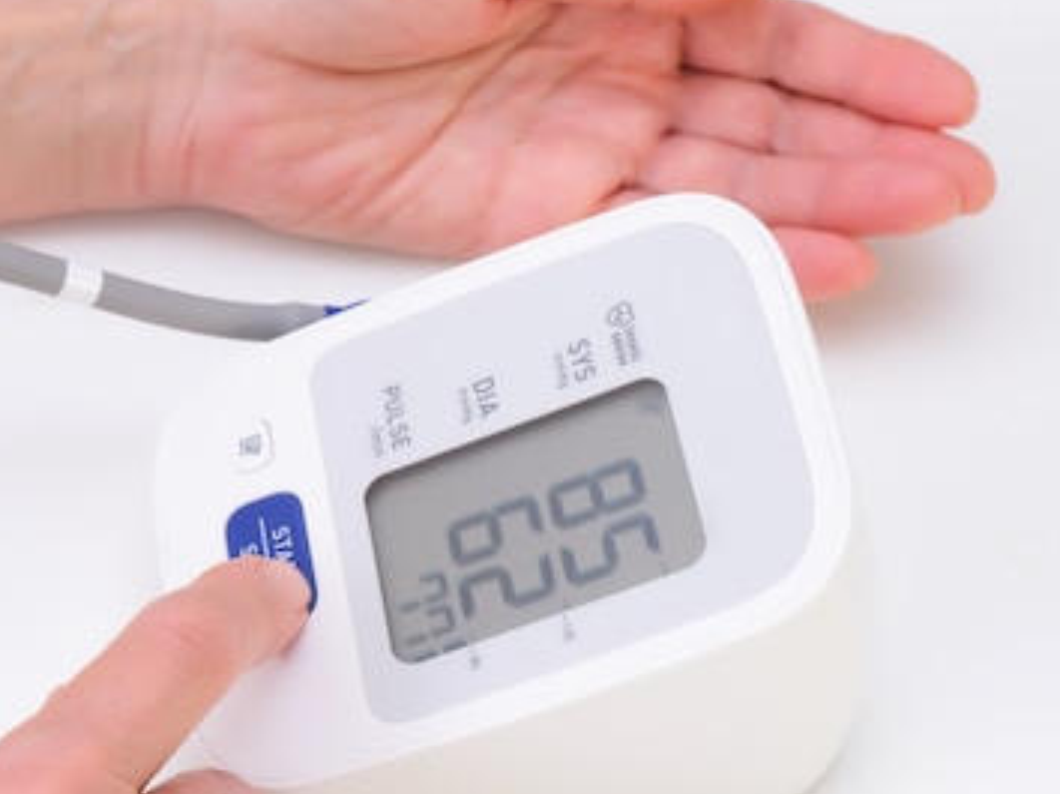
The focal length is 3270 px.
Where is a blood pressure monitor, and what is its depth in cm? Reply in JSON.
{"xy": [534, 543], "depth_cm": 59.8}
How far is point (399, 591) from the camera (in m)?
0.606
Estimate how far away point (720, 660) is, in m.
0.569
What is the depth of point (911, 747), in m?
0.624
